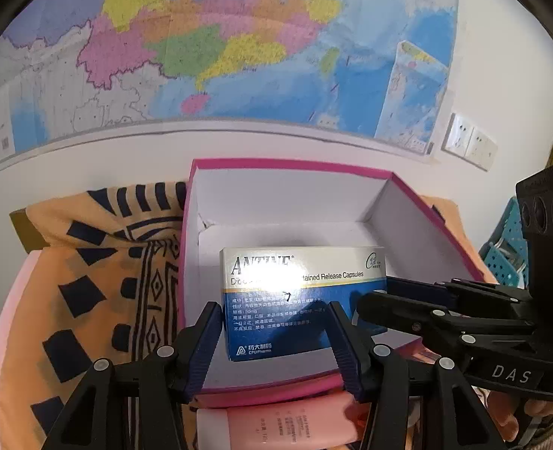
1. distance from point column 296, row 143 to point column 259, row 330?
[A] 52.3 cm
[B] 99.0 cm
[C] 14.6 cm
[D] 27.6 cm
D
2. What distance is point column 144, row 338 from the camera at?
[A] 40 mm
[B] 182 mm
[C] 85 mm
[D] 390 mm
B
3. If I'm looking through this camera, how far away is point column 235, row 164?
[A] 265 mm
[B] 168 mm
A
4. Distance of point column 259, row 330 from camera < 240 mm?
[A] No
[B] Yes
B
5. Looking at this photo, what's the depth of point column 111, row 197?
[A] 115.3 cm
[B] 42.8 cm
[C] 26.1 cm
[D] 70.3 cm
C
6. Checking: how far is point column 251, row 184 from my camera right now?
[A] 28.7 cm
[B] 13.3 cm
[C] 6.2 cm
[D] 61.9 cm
A
